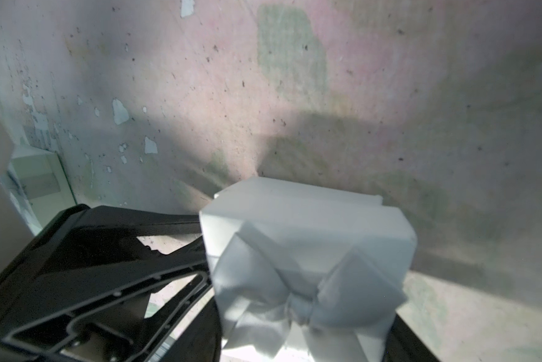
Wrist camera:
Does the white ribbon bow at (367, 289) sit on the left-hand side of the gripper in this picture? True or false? false
